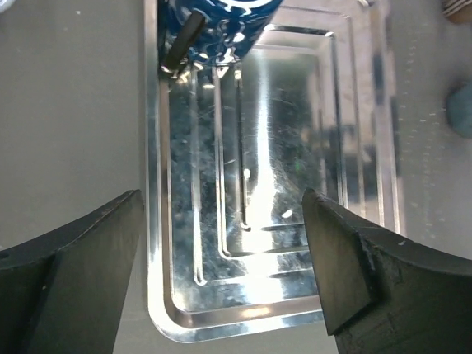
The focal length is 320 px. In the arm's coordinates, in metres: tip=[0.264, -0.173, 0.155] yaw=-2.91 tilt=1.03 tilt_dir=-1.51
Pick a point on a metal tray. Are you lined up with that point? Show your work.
Metal tray: at (270, 126)
Going straight down, the gripper lands at: (178, 198)
Gap right in the image ≈ 0.086 m
Gap up in the image ≈ 0.069 m
Image right, in the arm's axes = (cos(yaw), sin(yaw)) = (cos(-2.91), sin(-2.91)) = (-0.973, -0.230)
Image up, in the arm's axes = (-sin(yaw), cos(yaw)) = (0.230, -0.973)
Move = gap right · image right + gap up · image up = 0.086 · (-0.973, -0.230) + 0.069 · (0.230, -0.973) = (-0.068, -0.087) m
Goal = tip + move = (0.264, -0.173) + (-0.068, -0.087) = (0.196, -0.260) m
Length of the move = √((-0.068)² + (-0.087)²) = 0.110 m
Lined up (within 0.02 m)? 0.110 ≥ 0.02, so no
